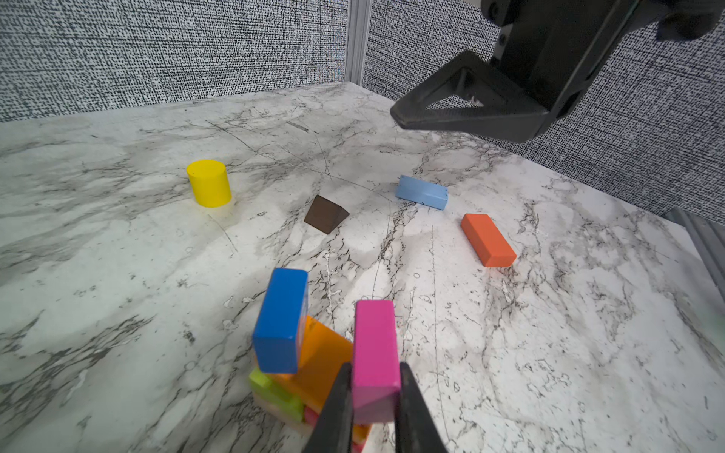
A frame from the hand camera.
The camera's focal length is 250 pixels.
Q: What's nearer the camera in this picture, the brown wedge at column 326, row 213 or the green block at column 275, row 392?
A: The green block.
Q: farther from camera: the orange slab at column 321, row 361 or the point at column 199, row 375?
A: The point at column 199, row 375.
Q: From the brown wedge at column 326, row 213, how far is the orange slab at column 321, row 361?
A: 5.7 inches.
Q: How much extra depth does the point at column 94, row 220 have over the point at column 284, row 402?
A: 3.3 inches.
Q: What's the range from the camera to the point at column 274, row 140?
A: 13.7 inches.
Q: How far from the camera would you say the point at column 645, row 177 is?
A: 17.8 inches.
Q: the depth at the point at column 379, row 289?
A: 8.0 inches.
